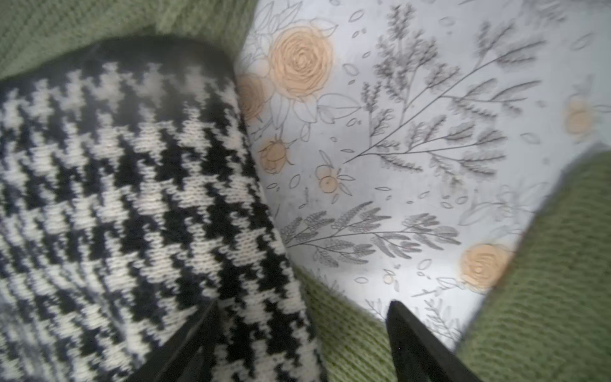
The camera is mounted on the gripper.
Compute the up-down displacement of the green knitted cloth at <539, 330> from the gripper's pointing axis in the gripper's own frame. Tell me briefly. Target offset 33 mm down.
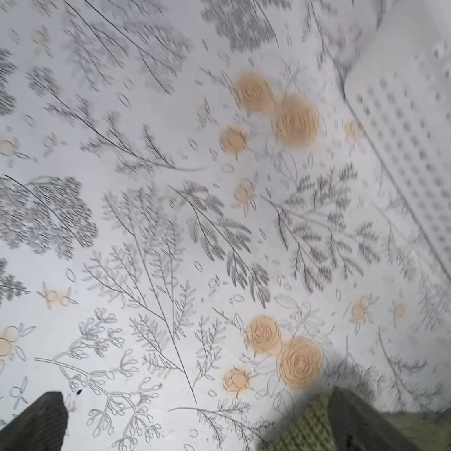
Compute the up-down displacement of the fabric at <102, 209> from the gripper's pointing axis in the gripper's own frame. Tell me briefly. Target offset 22 mm up.
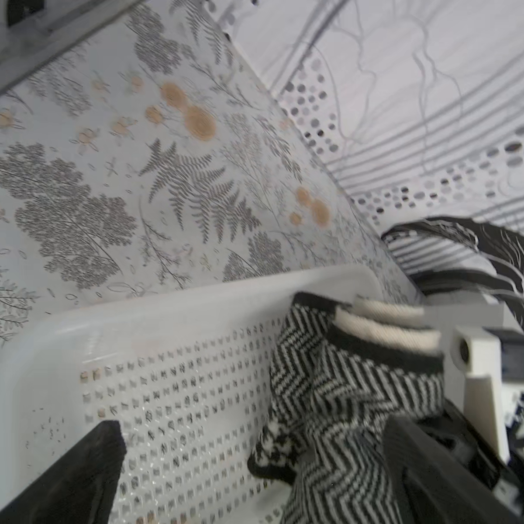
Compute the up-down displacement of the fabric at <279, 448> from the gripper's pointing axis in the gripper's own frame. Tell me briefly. Target offset 192 mm down.
